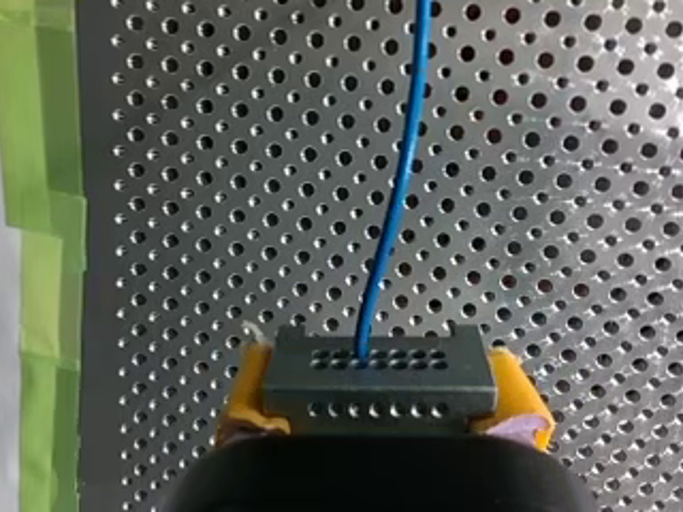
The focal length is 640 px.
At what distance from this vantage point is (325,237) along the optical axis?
1.226 ft

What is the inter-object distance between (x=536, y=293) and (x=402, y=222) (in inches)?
3.42

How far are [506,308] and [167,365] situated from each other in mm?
215

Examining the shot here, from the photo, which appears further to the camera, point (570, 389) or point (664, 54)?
point (570, 389)

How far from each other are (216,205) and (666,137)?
0.817 ft

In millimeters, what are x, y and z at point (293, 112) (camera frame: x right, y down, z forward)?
(-26, -79, 358)

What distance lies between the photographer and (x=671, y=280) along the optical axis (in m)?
0.349

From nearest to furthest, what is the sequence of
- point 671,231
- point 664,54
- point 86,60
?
point 664,54, point 671,231, point 86,60

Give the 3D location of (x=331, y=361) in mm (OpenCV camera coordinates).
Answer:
(-2, 19, 116)

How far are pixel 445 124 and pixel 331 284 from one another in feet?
0.369

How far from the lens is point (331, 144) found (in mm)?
359

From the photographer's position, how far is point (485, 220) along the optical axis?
0.357m

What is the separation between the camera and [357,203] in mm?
366

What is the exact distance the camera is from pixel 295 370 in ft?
0.376

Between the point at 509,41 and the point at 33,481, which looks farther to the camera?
the point at 33,481

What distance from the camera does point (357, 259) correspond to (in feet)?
1.226

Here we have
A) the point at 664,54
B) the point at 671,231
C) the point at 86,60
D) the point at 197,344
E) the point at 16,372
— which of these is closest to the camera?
the point at 664,54

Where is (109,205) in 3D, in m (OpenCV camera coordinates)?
(-0.137, -0.030, 0.390)

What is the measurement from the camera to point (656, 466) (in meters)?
0.378

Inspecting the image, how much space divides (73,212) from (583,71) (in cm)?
30.0

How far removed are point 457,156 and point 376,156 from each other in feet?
0.149

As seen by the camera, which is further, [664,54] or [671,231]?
[671,231]

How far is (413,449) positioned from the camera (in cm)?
8.1
